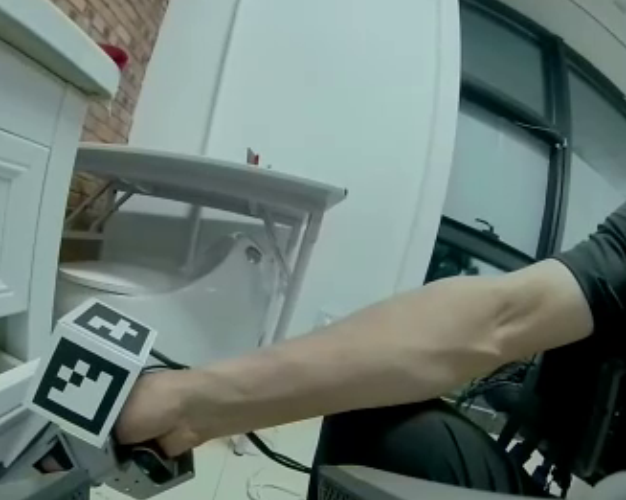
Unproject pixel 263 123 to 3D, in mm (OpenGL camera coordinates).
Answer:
(-177, 520, -1189)

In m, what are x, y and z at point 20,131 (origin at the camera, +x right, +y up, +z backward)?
(-0.287, 0.154, -0.208)

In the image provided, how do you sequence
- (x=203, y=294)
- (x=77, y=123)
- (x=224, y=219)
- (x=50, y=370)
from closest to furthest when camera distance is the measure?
1. (x=50, y=370)
2. (x=77, y=123)
3. (x=203, y=294)
4. (x=224, y=219)

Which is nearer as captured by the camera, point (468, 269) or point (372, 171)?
point (372, 171)

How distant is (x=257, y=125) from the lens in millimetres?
1185

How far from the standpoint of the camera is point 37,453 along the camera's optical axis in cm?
10.5

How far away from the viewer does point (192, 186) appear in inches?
25.92

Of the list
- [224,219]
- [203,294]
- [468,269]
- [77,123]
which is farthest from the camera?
[468,269]

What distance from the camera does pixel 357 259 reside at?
1.188m

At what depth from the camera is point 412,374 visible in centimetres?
21.1

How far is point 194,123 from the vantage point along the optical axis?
1161 mm

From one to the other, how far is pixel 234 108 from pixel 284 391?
124.7 cm

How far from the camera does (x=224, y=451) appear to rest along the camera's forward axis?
65.5 centimetres

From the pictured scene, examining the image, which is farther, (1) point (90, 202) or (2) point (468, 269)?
(2) point (468, 269)

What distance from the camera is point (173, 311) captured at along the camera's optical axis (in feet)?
1.956

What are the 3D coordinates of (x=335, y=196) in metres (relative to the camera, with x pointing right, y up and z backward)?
(0.047, 0.106, -0.610)

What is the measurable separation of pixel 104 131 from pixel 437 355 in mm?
1255

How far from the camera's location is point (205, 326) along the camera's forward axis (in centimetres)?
64.0

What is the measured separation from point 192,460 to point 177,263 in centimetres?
102.8

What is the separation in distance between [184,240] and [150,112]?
623mm

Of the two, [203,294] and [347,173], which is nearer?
[203,294]

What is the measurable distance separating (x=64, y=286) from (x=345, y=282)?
0.969 m

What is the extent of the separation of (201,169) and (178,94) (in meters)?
0.858
